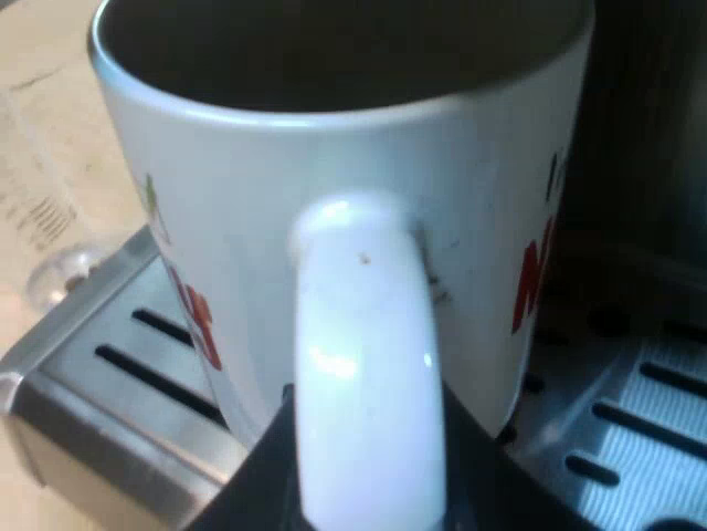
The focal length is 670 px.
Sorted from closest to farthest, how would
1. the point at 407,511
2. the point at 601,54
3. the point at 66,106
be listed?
the point at 407,511 → the point at 601,54 → the point at 66,106

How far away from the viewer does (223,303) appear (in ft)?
0.391

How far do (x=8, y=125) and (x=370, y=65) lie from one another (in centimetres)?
15.9

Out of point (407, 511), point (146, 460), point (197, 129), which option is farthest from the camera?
point (146, 460)

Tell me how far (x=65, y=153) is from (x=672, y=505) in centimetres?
35.2

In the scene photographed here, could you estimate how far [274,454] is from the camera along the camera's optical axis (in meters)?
0.078

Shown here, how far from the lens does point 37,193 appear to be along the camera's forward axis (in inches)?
10.53

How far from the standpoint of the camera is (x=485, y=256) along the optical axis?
113 millimetres

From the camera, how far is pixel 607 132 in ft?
0.526

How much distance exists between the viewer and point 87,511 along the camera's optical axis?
212 millimetres

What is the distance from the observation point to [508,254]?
0.117m

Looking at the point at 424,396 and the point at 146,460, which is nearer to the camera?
the point at 424,396

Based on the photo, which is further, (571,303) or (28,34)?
(28,34)

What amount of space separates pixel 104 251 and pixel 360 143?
0.242m

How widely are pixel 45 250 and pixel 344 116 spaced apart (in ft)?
0.743

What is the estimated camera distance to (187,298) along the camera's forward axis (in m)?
0.128

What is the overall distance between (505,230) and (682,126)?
6.6 cm

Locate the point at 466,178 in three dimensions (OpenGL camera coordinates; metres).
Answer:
(0.015, 0.015, -0.100)

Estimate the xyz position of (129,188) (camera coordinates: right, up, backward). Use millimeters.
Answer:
(-120, 46, -349)

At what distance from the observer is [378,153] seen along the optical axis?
9.2 centimetres

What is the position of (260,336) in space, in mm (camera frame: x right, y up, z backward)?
(-19, -11, -122)

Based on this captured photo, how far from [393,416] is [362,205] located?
1.31 inches

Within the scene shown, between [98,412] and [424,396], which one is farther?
[98,412]
